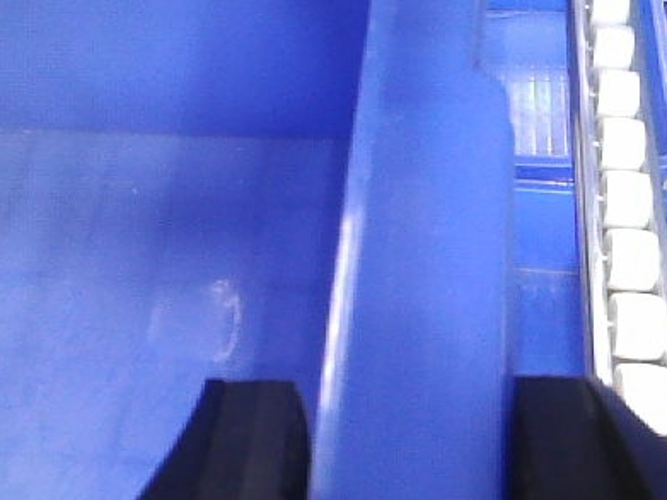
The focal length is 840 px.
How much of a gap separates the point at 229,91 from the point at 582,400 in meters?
0.22

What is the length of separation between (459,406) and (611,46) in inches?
16.91

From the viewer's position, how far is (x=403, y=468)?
0.317ft

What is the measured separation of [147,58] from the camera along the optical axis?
287mm

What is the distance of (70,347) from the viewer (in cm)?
29.4

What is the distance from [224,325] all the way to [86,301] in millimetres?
50

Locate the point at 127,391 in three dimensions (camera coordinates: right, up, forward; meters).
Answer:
(-0.067, -0.046, 0.284)

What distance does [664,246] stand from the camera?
1.375 feet

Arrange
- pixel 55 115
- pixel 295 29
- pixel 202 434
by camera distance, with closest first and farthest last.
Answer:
pixel 202 434 < pixel 295 29 < pixel 55 115

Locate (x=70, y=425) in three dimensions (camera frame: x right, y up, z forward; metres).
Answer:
(-0.084, -0.056, 0.282)

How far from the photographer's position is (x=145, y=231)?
0.31m

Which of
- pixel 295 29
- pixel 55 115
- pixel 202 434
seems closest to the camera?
pixel 202 434

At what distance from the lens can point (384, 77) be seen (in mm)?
122

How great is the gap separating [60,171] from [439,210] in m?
0.25

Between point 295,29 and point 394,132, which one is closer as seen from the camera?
point 394,132

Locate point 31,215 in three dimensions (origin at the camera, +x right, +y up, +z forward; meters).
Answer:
(-0.110, 0.013, 0.318)

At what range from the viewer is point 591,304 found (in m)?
0.40

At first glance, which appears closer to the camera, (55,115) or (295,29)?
(295,29)

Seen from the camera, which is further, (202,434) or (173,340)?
(173,340)

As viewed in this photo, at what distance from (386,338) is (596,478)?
28 mm

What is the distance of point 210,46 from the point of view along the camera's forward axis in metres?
0.28

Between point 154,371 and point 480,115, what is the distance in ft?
0.64

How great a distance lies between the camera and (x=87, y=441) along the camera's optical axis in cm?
27.9
